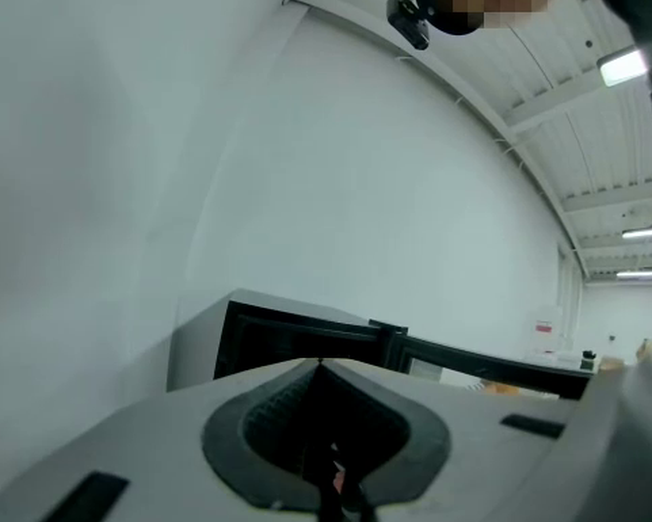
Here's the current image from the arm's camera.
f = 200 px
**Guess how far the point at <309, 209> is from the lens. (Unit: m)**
Approx. 0.740 m

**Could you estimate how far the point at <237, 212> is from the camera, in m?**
Approx. 0.638 m

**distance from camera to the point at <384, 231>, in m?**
Approx. 0.866 m

